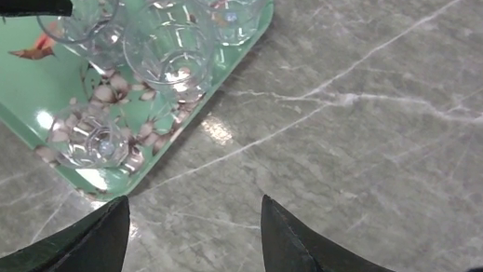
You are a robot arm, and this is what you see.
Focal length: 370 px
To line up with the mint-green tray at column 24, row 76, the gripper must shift left.
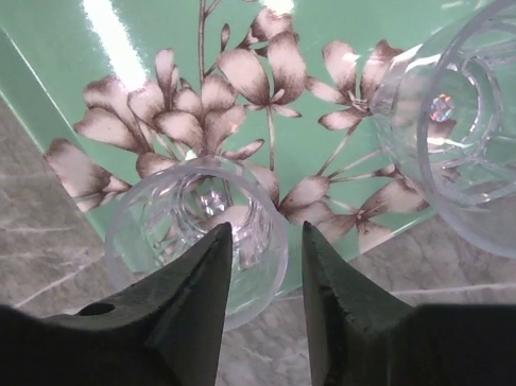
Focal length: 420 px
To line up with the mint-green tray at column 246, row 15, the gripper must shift left.
